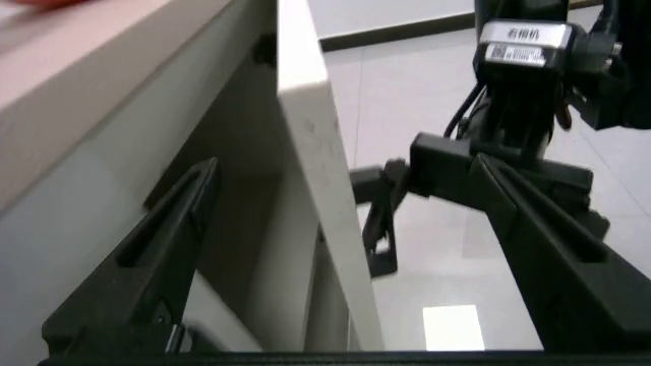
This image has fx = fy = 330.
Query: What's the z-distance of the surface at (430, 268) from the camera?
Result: 87.9 cm.
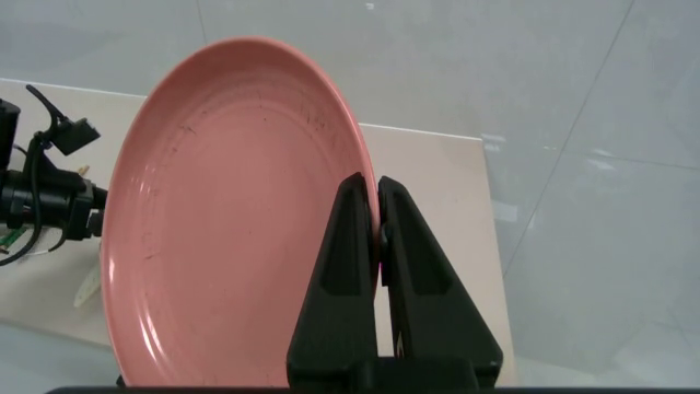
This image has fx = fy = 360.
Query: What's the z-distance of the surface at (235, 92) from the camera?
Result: 16.8 cm.
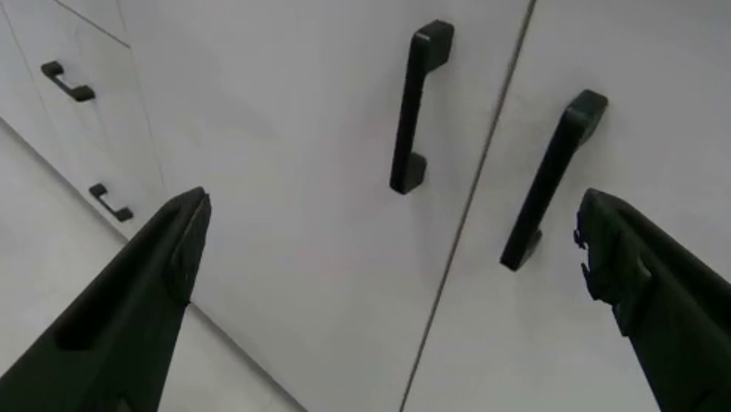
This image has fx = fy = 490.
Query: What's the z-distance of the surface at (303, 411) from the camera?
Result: 74.9 cm.
